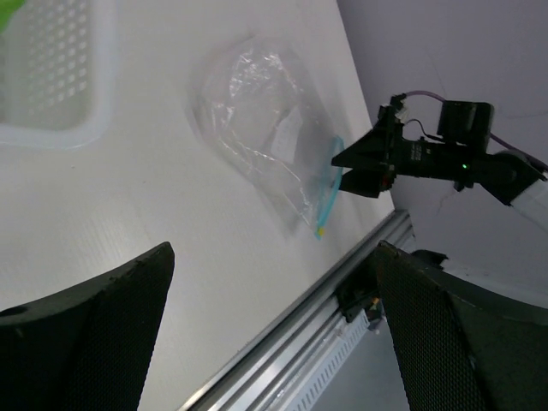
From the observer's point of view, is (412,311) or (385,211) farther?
(385,211)

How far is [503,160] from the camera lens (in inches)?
17.12

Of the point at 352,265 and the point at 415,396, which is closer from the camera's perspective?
the point at 415,396

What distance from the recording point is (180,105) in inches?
15.59

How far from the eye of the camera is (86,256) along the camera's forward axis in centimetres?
29.7

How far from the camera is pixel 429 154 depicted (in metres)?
0.460

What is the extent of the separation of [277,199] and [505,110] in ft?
1.733

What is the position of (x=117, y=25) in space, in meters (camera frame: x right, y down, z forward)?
(-0.165, -0.186, 0.351)

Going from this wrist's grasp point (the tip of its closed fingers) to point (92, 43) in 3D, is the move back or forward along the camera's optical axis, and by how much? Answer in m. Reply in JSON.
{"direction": "forward", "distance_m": 0.087}

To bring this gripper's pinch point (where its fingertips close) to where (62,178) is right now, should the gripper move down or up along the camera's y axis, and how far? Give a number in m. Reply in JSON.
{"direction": "up", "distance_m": 0.038}

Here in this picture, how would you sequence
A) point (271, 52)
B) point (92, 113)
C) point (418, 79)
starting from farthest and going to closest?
point (418, 79), point (271, 52), point (92, 113)

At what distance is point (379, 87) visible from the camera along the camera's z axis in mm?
811

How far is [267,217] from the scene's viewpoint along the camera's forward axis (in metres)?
0.478

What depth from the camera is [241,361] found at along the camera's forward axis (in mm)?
410

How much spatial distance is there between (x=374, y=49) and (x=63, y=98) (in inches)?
28.55

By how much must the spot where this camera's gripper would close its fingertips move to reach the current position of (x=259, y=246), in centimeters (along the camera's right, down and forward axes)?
(-1.9, 4.2, 30.9)

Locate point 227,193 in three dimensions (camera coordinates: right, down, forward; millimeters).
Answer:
(-61, -12, 430)

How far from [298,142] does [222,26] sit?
20.5 centimetres

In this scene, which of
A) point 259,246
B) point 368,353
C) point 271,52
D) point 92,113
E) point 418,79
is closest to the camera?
point 92,113

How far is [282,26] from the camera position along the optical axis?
572 millimetres

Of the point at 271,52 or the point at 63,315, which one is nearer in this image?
the point at 63,315

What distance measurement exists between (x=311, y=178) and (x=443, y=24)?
1.490 feet

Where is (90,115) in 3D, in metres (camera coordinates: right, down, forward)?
(-0.126, -0.059, 0.227)

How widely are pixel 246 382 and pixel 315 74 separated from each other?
524 millimetres

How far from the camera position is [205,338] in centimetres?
37.7

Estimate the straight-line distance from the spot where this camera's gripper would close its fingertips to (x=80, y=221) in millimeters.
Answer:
227

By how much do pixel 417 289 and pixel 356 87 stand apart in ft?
2.380
